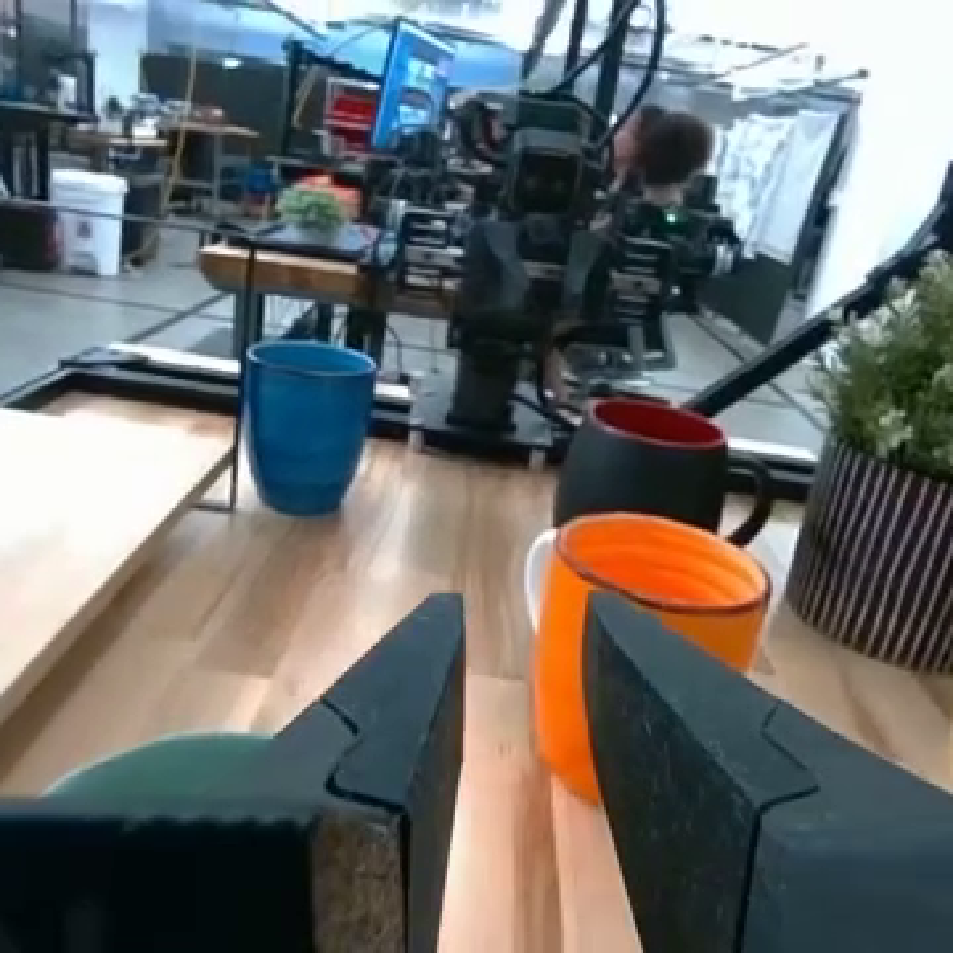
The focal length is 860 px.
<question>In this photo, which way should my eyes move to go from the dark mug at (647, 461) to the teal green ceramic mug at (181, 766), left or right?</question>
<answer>left</answer>
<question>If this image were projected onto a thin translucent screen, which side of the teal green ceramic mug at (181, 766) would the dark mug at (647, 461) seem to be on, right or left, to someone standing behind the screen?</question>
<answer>left</answer>
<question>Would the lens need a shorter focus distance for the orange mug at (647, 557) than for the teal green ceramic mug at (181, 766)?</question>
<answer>no</answer>
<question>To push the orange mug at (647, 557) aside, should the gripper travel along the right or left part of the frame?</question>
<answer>right</answer>
